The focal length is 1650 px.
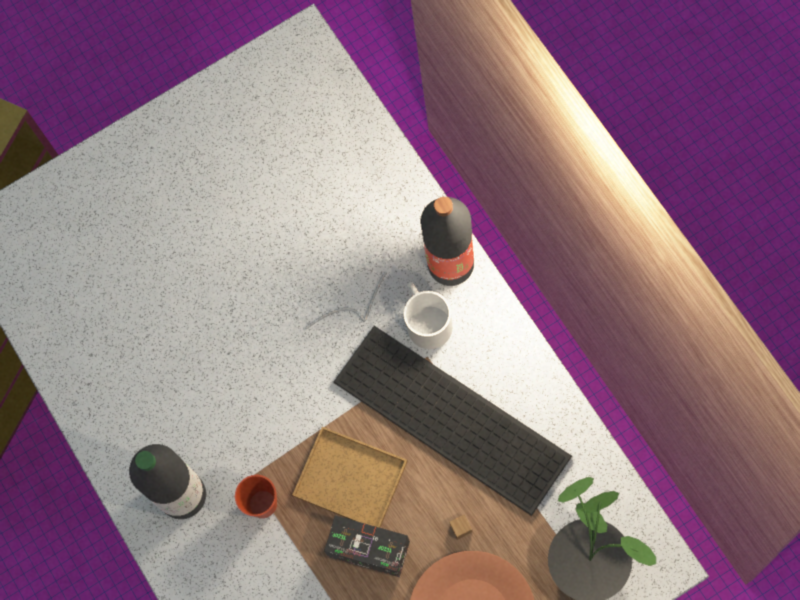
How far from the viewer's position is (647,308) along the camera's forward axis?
3.135 meters

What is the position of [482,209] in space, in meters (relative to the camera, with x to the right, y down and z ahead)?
(0.205, -0.225, 4.086)

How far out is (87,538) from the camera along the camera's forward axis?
3.910m

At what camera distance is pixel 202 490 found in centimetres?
293.2

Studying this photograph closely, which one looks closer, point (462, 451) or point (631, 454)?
point (462, 451)

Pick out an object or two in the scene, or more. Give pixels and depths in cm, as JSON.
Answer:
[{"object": "cup", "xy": [256, 496], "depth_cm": 295.5}]

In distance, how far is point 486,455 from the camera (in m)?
2.934

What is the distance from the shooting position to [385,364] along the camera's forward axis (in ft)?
9.835

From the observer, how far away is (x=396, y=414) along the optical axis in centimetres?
296.8

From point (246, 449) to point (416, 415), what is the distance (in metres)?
0.315

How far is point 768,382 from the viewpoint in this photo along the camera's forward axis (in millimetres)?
2677

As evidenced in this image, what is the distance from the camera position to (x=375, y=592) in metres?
2.893

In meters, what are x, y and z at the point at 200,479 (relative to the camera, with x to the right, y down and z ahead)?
(-0.358, 0.322, 2.951)

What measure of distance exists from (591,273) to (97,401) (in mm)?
1049

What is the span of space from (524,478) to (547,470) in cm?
4.3

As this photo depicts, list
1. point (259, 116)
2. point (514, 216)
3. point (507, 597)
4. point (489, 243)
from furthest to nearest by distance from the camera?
point (489, 243), point (514, 216), point (259, 116), point (507, 597)

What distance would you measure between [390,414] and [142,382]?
46.6cm

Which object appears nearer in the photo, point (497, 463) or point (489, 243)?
point (497, 463)
